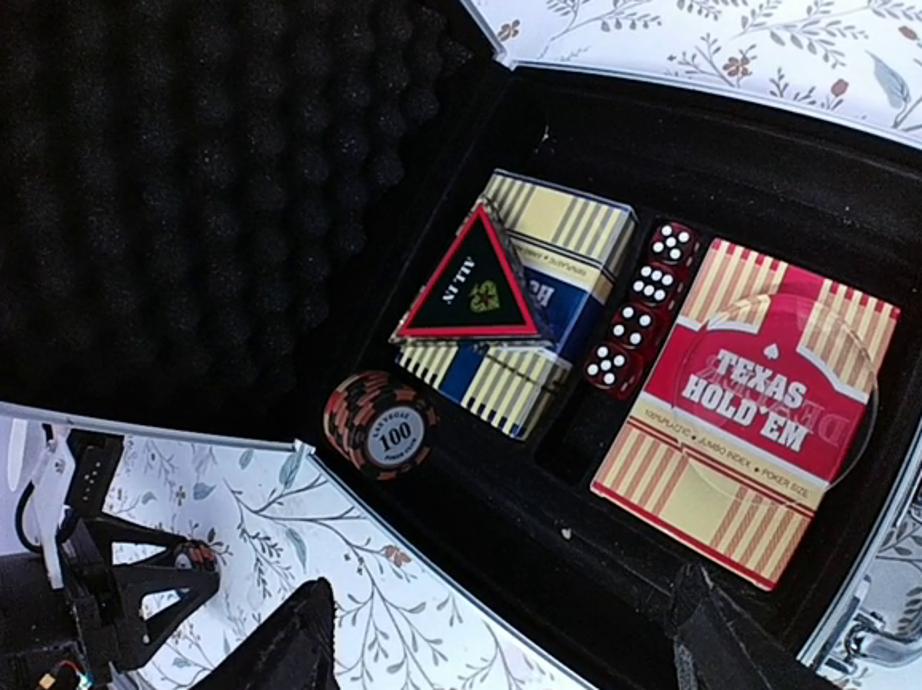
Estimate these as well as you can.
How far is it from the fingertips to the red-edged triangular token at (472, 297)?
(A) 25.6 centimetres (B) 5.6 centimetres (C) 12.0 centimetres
(C)
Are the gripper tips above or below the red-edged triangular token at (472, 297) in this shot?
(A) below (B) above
(A)
